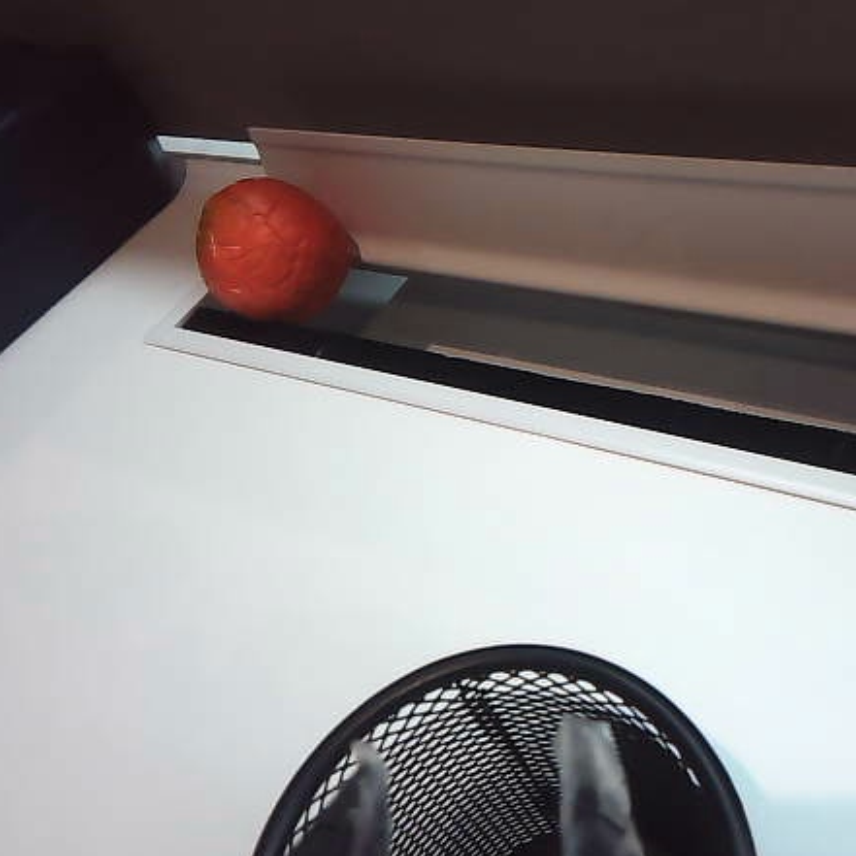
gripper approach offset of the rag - Can't see any rag.
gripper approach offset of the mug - No mug visible.
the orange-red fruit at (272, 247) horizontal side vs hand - Left.
